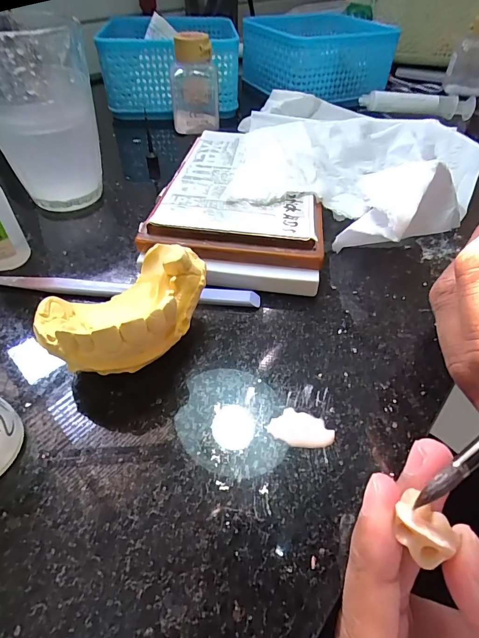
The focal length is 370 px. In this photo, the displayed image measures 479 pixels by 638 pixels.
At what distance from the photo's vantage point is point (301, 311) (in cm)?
18.3

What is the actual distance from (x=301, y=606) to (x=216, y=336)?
103 mm

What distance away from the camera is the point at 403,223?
0.175 m

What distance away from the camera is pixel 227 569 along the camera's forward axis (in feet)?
0.355

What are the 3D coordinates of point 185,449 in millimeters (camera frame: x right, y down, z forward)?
(-19, 47, 133)

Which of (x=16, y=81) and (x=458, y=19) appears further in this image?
(x=458, y=19)

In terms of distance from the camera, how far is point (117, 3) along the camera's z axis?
0.562 meters

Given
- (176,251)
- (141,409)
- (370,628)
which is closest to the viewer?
(370,628)

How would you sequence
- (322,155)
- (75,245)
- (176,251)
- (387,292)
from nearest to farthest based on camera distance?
(176,251) → (387,292) → (75,245) → (322,155)

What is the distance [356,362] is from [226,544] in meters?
0.089

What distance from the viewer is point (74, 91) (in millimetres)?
204

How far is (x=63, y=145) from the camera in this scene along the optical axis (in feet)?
0.710

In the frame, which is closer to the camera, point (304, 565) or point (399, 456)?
point (304, 565)

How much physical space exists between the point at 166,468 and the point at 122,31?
0.480 metres

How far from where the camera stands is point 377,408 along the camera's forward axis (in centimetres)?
14.6

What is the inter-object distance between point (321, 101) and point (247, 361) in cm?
32.8

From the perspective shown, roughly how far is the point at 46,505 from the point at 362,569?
0.098 metres

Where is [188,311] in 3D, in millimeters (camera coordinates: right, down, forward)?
(-21, -3, 156)

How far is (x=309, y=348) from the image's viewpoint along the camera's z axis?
167 millimetres

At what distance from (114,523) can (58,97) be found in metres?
0.208

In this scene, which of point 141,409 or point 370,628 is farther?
point 141,409

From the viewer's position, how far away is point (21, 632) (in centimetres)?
9.7

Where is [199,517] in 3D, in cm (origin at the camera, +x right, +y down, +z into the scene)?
(-1.3, 6.4, 11.7)
